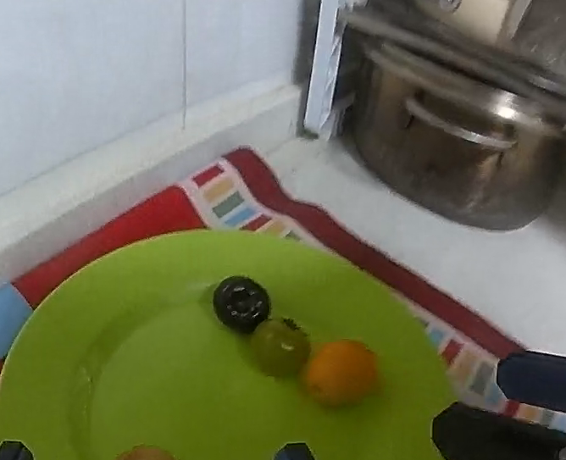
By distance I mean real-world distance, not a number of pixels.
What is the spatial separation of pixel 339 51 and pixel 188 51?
0.135 m

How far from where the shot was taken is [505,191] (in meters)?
0.376

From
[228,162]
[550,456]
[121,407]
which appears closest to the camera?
[550,456]

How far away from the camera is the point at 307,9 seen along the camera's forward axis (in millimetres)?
417

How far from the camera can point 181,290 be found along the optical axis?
0.283 meters

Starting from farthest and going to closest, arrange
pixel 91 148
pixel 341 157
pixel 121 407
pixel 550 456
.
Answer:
pixel 341 157
pixel 91 148
pixel 121 407
pixel 550 456

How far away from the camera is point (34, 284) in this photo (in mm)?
259

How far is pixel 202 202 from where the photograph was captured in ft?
1.116

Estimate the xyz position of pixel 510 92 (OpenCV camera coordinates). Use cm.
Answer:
(16.0, -9.7, 32.8)

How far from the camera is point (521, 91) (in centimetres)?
32.2

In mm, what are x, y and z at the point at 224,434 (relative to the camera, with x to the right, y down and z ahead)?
(-25, 93, 226)

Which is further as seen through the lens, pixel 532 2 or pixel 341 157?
pixel 341 157

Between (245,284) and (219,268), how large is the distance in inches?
1.42

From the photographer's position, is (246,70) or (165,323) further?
(246,70)

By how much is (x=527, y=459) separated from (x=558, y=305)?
0.914ft

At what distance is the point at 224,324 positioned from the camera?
0.274m

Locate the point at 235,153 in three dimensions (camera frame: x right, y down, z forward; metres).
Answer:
(-0.033, -0.055, 0.377)

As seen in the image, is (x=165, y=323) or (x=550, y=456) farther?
(x=165, y=323)

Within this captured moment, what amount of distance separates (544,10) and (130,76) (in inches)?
10.80

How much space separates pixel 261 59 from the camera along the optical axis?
397 mm

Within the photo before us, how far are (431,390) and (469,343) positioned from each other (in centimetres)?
6.9

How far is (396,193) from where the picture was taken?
418 millimetres

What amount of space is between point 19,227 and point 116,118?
0.090 m
